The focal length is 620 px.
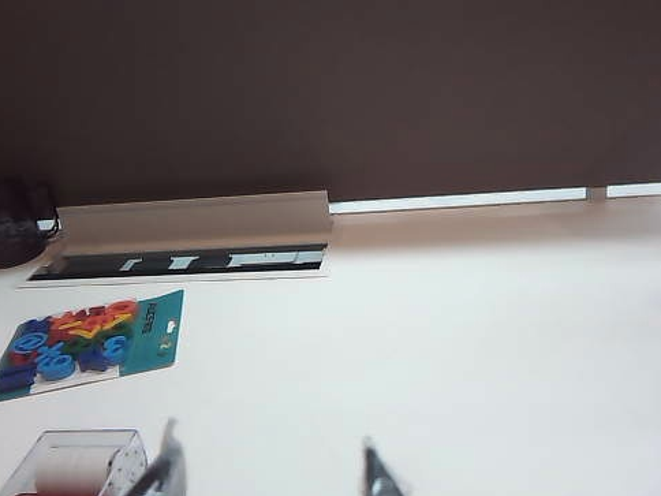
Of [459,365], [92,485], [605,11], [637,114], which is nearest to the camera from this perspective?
[92,485]

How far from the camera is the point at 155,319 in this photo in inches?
25.53

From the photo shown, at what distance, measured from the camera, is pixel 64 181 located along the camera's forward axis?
833 mm

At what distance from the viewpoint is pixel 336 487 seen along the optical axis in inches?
16.99

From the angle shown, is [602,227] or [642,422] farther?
[602,227]

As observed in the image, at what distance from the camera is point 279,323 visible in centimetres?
61.1

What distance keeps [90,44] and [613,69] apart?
1.942ft

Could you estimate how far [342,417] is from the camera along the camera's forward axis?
1.602ft

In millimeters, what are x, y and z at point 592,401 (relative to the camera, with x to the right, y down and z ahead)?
(193, 112, 467)

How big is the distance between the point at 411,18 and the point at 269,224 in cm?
29.6

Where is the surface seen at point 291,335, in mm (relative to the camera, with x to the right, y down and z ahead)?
(-37, 82, 590)

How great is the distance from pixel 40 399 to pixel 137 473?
0.566 ft

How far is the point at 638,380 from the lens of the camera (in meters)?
0.479

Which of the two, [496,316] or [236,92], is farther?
[236,92]

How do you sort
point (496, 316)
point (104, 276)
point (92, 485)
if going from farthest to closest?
point (104, 276) > point (496, 316) > point (92, 485)

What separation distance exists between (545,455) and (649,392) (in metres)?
0.102

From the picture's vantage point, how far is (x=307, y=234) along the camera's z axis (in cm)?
76.9

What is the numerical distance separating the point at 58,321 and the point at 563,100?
1.935ft

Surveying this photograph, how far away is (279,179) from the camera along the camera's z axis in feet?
2.570

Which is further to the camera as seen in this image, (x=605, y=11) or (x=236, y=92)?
(x=236, y=92)

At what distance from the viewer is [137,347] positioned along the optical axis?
23.93 inches

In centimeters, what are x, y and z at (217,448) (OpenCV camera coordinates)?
(-8.5, 15.1, 47.8)

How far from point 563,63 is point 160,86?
46.2cm
